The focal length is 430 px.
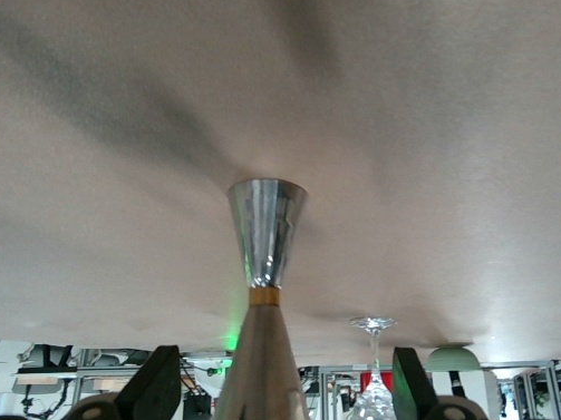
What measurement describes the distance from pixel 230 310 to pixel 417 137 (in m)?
0.42

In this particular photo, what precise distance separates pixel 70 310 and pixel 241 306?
209 mm

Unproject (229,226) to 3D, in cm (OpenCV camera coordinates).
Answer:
(-3.0, 1.0, 26.4)

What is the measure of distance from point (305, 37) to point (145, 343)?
35.44 inches

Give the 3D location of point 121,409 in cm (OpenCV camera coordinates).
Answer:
(-4.3, 5.4, 11.9)

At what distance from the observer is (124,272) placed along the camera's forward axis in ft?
1.22

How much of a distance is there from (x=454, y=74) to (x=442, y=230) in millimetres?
150

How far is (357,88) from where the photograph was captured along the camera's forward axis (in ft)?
0.47

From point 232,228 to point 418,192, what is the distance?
0.375 ft

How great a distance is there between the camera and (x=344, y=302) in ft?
1.60

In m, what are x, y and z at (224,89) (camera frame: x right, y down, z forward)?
(-0.018, -0.040, 0.145)

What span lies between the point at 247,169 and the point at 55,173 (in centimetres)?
8.8

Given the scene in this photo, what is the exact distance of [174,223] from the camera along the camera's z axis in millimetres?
262

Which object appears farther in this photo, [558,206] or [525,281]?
[525,281]

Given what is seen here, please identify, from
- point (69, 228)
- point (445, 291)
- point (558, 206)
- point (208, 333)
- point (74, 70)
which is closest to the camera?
point (74, 70)

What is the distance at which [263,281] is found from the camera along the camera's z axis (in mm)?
201

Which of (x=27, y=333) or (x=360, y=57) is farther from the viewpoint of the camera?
(x=27, y=333)

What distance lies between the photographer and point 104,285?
41.6 centimetres

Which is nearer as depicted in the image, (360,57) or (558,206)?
(360,57)

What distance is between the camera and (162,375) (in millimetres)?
140

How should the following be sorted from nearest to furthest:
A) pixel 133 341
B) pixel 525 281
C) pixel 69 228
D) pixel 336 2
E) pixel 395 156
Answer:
pixel 336 2 < pixel 395 156 < pixel 69 228 < pixel 525 281 < pixel 133 341

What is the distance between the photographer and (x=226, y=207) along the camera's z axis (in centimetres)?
23.9

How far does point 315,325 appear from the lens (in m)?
0.67
